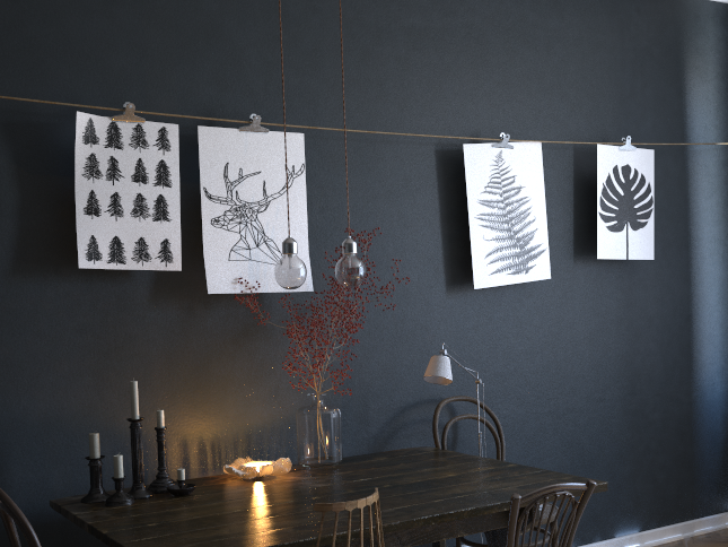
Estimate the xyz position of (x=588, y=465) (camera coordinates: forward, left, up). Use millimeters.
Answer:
(5010, -1144, -973)

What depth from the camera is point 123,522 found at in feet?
10.2

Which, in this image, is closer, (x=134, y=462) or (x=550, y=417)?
(x=134, y=462)

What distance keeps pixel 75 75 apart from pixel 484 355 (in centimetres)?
218

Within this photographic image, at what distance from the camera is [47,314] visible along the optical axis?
12.1 ft

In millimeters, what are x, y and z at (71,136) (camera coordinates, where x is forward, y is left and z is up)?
(3755, 1070, 500)

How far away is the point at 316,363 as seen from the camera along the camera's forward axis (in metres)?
4.09

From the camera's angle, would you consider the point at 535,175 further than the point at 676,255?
No

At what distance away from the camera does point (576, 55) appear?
198 inches

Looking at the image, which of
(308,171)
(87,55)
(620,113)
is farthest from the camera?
(620,113)

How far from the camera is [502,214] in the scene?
15.3 feet

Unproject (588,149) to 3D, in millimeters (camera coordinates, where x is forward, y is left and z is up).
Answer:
(5066, -1139, 626)

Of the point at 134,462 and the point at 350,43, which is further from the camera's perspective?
the point at 350,43

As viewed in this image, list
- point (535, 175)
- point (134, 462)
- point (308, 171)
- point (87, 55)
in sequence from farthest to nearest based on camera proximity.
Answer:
point (535, 175) → point (308, 171) → point (87, 55) → point (134, 462)

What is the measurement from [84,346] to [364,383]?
122cm

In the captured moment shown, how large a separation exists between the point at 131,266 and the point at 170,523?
1084mm

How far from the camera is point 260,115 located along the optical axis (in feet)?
13.6

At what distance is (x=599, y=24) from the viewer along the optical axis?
5128 millimetres

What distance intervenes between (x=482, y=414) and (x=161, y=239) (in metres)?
1.76

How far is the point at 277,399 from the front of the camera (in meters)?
4.14

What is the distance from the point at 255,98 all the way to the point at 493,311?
1.50m

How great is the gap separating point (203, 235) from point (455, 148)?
1.35 m

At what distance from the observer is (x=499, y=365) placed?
4737mm
